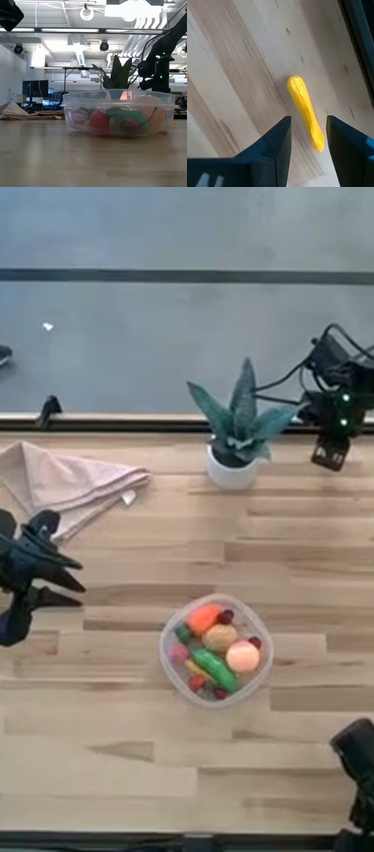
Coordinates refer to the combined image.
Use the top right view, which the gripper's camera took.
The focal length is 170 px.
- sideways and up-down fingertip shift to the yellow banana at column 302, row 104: 0.5 cm to the left and 0.2 cm up.
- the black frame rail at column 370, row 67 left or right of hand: Right.
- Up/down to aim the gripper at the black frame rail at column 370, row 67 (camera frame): Up.
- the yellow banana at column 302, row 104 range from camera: 13.3 cm.
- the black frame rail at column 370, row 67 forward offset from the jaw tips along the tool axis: 1.8 cm.
